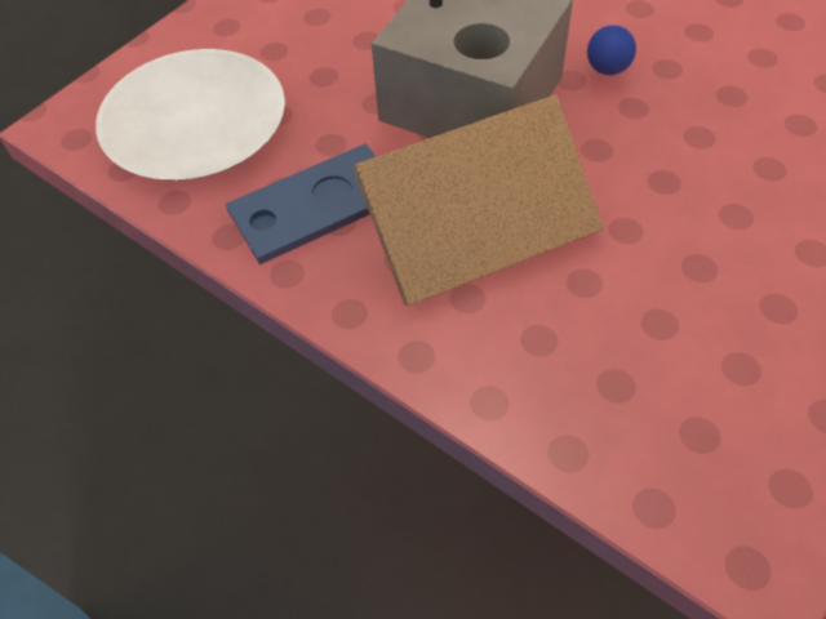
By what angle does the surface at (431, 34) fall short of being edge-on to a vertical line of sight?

90 degrees

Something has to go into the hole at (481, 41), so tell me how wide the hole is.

4 cm

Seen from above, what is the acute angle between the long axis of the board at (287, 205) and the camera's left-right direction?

30 degrees

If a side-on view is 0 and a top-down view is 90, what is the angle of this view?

56 degrees

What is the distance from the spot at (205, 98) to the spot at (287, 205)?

15 cm

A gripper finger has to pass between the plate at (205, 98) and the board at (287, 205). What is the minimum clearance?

3 cm

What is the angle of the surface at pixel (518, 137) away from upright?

53 degrees

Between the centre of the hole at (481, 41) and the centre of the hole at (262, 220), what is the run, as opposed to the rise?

20 cm

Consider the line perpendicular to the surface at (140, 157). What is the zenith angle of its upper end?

22 degrees

